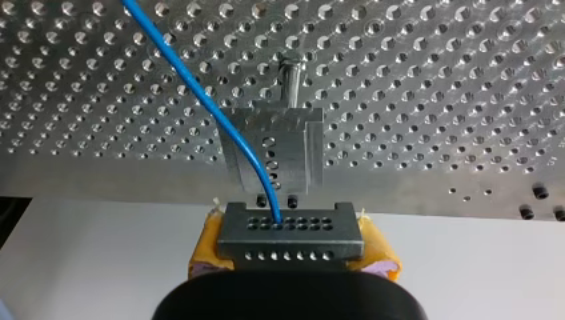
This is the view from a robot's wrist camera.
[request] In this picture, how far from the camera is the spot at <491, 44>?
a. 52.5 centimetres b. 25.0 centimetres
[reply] b
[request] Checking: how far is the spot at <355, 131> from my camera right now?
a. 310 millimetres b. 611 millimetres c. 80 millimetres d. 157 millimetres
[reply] a
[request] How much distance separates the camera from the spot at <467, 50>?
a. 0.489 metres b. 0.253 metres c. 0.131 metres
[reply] b
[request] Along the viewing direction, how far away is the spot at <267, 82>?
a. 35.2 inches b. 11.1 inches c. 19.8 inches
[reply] b
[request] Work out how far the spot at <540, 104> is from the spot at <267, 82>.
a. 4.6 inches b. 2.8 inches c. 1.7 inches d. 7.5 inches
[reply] d
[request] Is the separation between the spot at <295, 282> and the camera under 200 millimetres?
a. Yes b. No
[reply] a
